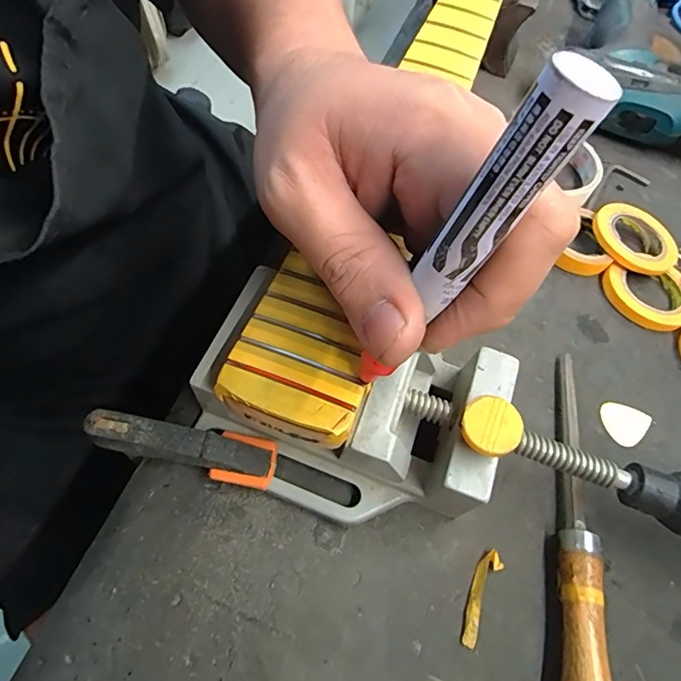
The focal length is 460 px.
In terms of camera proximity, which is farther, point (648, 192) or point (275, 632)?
point (648, 192)

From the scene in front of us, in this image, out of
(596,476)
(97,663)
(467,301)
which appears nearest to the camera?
(467,301)

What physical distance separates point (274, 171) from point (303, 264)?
0.066 meters

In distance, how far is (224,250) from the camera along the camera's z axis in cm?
50.5

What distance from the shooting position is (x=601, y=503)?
0.749 ft

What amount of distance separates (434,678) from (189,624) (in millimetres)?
103

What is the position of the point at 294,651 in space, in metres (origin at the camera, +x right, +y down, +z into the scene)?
(-0.019, 0.127, 0.187)

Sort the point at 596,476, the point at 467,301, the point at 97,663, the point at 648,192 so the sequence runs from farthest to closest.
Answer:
the point at 648,192, the point at 596,476, the point at 97,663, the point at 467,301

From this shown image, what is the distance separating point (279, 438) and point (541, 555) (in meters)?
0.136

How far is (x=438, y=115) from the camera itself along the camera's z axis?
0.123 metres

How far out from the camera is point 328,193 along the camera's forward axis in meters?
0.142

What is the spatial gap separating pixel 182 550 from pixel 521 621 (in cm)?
15.2

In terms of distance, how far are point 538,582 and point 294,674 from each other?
0.115m

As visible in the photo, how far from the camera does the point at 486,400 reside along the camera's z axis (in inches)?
7.37

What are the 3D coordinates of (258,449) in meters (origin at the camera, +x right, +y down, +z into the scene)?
(-0.038, 0.050, 0.213)

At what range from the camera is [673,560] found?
224mm

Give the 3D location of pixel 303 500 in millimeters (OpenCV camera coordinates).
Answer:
(-17, 73, 212)

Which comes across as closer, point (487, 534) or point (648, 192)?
point (487, 534)

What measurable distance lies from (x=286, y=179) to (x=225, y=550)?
0.158 m

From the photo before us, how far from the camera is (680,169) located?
38.8cm

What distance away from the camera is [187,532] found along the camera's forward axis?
0.205m

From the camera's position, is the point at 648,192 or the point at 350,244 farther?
the point at 648,192

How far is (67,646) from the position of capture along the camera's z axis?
7.11 inches
